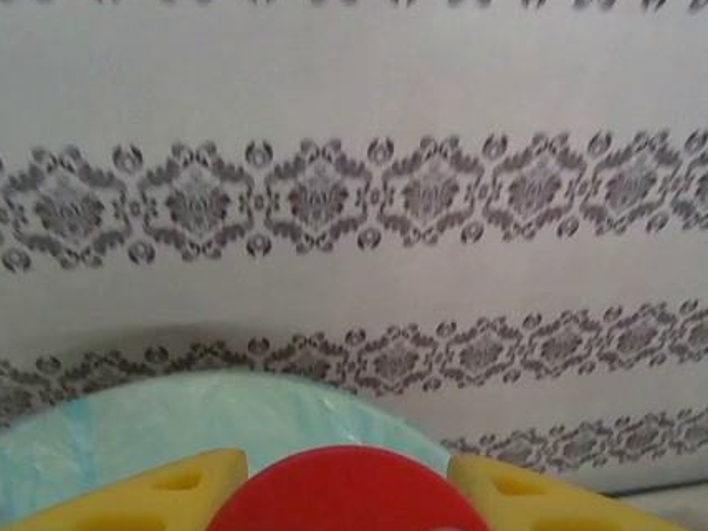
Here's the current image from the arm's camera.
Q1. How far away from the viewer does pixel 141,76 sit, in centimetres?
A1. 26.9

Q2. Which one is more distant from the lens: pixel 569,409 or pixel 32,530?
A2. pixel 569,409

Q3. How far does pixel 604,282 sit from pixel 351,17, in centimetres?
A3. 24.9

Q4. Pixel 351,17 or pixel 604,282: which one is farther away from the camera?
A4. pixel 604,282

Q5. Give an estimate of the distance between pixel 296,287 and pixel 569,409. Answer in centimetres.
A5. 26.8

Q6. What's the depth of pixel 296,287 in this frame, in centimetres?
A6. 36.8

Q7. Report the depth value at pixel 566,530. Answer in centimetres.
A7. 7.2

